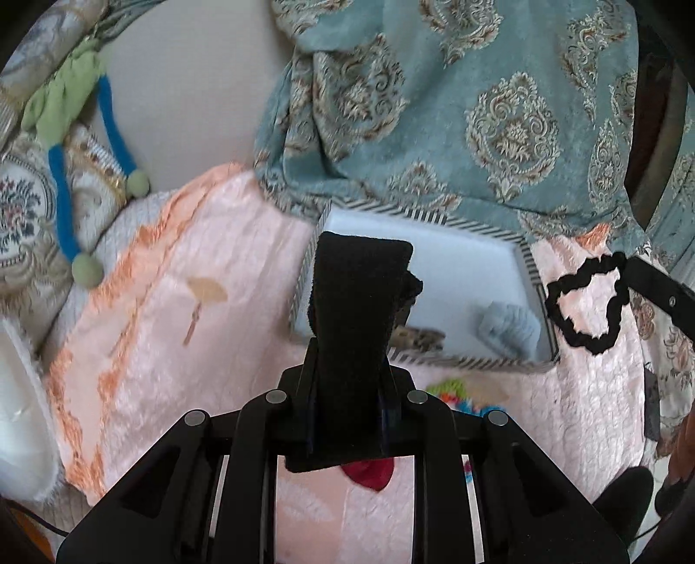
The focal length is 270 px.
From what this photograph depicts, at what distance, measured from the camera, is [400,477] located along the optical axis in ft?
0.654

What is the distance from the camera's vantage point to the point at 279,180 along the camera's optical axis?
0.421 meters

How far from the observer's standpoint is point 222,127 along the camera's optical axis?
43.8cm

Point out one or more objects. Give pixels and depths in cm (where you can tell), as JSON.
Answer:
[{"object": "red bow", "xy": [369, 473], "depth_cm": 18.8}, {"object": "leopard-print clip", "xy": [421, 336], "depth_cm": 27.4}, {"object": "black fabric band", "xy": [356, 303]}, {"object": "pink bedcover", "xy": [173, 347], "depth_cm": 27.0}, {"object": "pale blue scrunchie", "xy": [508, 326], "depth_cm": 27.0}]

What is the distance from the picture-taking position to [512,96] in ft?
1.058

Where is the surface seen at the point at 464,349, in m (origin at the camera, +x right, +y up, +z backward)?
(0.141, -0.076, -0.285)

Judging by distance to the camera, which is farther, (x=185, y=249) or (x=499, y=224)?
(x=499, y=224)

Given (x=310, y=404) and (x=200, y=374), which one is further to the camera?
(x=200, y=374)

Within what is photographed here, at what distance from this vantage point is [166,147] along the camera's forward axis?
18.02 inches

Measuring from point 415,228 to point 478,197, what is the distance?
15.6 cm

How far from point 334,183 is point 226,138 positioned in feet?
0.851

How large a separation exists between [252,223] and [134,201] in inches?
16.57

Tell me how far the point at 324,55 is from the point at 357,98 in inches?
4.07

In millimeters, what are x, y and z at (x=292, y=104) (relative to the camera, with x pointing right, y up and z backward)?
(-82, 285, -351)

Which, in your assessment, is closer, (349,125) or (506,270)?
(506,270)

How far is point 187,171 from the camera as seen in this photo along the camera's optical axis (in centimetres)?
50.8

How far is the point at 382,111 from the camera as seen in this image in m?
0.369

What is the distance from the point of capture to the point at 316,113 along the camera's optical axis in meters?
0.356
